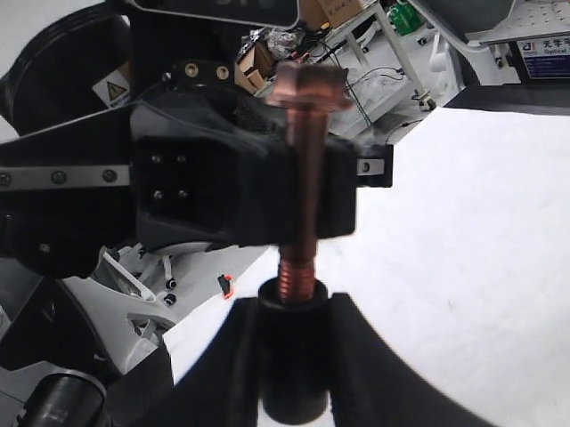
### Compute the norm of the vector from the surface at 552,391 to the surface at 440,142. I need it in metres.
0.44 m.

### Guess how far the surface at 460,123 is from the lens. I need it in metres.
0.70 m.

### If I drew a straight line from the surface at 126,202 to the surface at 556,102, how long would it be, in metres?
0.64 m.

